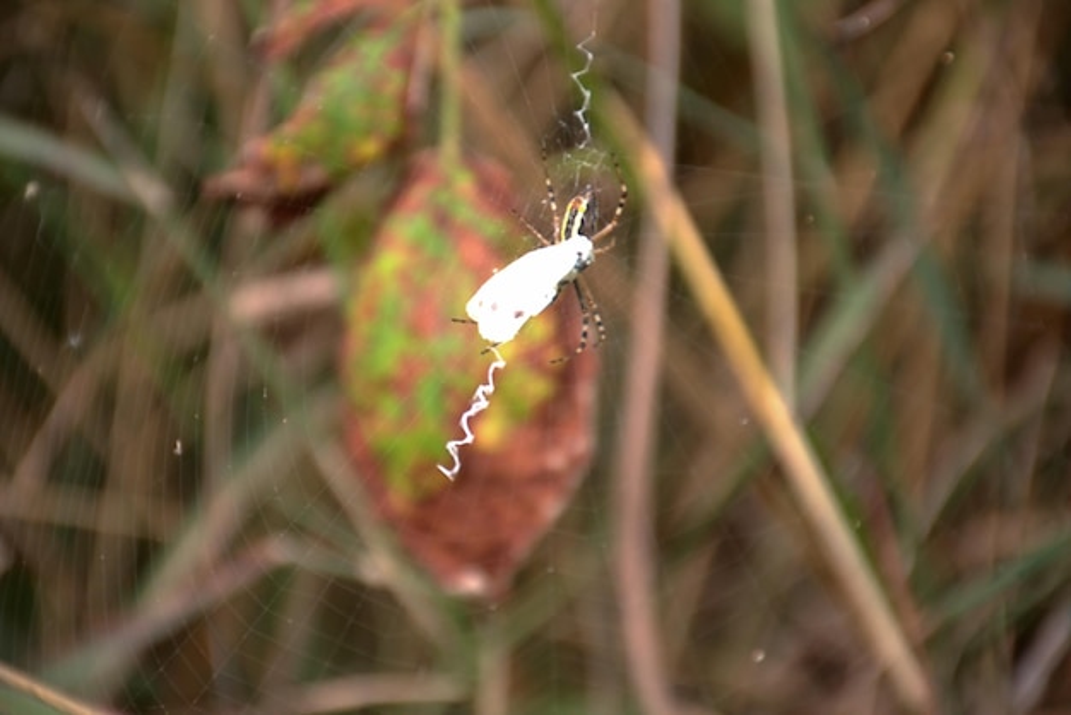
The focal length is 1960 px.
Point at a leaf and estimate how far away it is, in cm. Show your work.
Position in the image: (445, 377)
Edges: (425, 158), (493, 592)
Size in pixels = √((493 - 425)² + (592 - 158)²) = 439 px
True size ≈ 6.6 cm
Depth = focal length · true size / size in pixels = 1960 · 6.6 / 439 = 29.5 cm
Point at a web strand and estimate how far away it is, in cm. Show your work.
Position in the image: (473, 413)
Edges: (445, 476), (500, 353)
Size in pixels = √((500 - 445)² + (476 - 353)²) = 135 px
True size ≈ 2.1 cm
Depth = focal length · true size / size in pixels = 1960 · 2.1 / 135 = 30.5 cm
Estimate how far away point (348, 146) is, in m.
0.291
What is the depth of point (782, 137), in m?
0.404
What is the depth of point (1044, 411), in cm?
44.2
